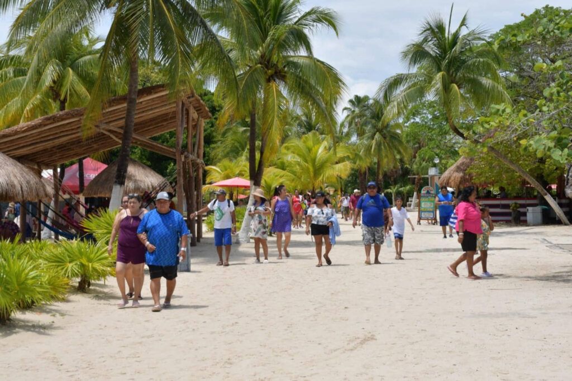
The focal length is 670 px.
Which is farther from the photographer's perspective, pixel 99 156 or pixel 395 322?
pixel 99 156

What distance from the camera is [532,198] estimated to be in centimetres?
3064

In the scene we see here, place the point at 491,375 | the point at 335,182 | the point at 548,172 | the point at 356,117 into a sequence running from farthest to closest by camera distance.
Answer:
the point at 356,117, the point at 335,182, the point at 548,172, the point at 491,375

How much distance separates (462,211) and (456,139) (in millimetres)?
24106

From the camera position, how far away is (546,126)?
33.8 ft

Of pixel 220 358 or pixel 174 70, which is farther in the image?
pixel 174 70

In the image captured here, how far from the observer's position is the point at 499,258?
48.8 ft

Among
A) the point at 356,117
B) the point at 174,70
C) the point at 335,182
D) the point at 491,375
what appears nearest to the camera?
the point at 491,375

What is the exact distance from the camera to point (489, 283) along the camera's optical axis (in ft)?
35.1

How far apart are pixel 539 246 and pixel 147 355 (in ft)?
46.8

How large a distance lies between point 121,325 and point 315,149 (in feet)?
96.6

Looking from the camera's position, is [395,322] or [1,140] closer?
[395,322]

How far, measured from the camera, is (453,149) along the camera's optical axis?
113ft

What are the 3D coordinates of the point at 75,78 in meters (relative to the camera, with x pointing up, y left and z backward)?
(3.69, 6.91, -22.16)

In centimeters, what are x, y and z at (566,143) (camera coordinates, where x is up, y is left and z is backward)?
(68, -403, -968)

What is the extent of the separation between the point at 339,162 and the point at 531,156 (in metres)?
22.2

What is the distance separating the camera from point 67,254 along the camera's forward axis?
408 inches

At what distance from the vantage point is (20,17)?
14211 millimetres

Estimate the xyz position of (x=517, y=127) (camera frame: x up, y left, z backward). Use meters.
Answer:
(1.01, -3.69, -10.74)

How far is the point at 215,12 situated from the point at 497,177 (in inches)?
640

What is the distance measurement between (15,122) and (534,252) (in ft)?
58.7

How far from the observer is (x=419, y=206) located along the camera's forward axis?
109 ft

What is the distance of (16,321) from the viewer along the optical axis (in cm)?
788
